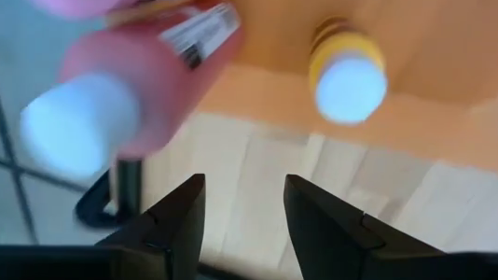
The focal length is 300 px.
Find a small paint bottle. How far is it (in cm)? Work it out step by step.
Position in the image: (142, 67)
Edge pixels: (79, 41), (183, 121)
Span in pixels = sqrt((183 - 79)^2 + (121 - 41)^2) = 131 px
Real span ≈ 4.8 cm
Depth = focal length * real span / span in pixels = 300 * 4.8 / 131 = 11.0 cm
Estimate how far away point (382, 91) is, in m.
0.121
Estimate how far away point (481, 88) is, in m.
0.196
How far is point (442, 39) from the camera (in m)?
0.189
